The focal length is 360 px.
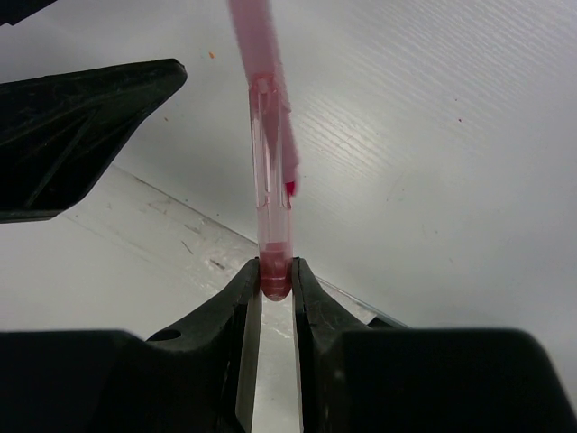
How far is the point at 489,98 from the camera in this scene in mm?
237

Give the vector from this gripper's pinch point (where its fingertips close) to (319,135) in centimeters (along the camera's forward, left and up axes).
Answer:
(12.8, -2.8, 8.4)

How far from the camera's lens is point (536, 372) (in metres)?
0.03

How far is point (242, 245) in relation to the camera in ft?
1.19

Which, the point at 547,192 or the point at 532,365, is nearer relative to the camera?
the point at 532,365

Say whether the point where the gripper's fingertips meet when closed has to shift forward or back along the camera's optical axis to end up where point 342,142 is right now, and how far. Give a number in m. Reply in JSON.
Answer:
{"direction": "forward", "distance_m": 0.128}

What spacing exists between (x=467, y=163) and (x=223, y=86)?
0.19m

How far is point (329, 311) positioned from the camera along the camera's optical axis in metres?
0.09

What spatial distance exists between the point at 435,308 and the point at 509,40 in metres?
0.25

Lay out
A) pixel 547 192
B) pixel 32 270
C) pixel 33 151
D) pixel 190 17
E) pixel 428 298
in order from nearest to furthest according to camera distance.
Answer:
pixel 33 151
pixel 190 17
pixel 547 192
pixel 428 298
pixel 32 270

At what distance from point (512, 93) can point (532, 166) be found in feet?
0.20

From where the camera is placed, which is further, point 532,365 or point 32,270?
point 32,270

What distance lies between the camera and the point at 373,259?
340mm

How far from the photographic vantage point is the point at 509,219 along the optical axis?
28.6 cm

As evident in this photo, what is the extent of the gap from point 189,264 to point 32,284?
0.878ft

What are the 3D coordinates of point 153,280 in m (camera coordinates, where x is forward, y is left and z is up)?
(0.428, 0.165, -0.074)

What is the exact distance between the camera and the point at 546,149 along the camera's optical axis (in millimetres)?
248

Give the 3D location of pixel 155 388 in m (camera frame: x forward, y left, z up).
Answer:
(0.041, 0.016, -0.020)

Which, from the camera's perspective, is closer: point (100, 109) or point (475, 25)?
point (100, 109)

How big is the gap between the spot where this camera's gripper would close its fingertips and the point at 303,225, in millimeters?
185

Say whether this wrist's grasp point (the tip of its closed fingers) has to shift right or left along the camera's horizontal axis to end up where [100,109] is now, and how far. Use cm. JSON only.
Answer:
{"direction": "left", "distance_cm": 6.2}

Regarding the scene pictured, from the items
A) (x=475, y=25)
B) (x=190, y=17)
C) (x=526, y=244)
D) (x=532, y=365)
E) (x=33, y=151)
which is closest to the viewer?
(x=532, y=365)

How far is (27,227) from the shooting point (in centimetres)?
41.9

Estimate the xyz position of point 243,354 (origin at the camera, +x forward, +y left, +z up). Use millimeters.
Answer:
(85, 11, -33)

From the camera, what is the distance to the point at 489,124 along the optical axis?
24.7 centimetres

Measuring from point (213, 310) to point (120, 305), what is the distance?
0.45 meters

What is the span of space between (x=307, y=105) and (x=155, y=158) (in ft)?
0.49
